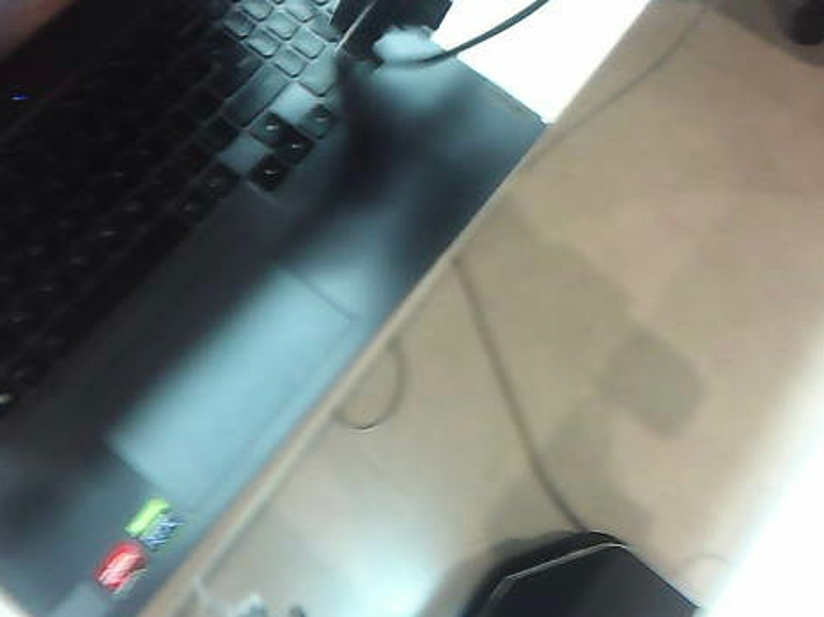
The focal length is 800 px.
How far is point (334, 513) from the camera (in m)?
1.117
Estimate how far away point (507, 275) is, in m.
1.250
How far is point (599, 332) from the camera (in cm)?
122.9
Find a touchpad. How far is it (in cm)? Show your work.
Pixel: (241, 348)
Endpoints: (142, 473), (293, 275)
Span in pixels = √((293 - 142)² + (473 - 275)²) = 249 px
Actual span ≈ 11.9 cm
Depth = focal length · actual span / span in pixels = 800 · 11.9 / 249 = 38.2 cm
